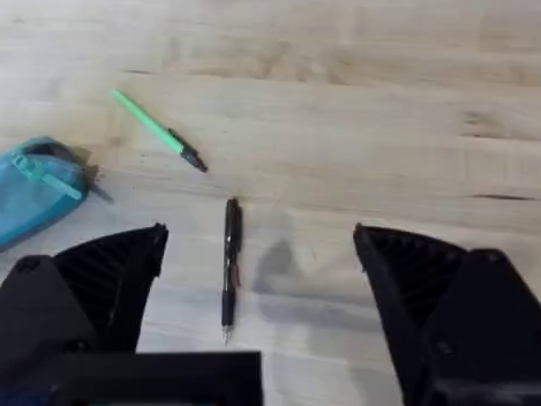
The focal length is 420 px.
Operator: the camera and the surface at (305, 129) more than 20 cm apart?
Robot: Yes
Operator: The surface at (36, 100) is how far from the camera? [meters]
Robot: About 0.490 m
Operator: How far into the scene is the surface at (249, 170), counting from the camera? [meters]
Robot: About 0.447 m
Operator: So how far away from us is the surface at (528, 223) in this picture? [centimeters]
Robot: About 41.0 cm
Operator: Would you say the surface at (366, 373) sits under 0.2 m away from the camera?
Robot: No
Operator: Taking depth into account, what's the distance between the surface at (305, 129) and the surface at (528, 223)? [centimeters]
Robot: About 23.3 cm
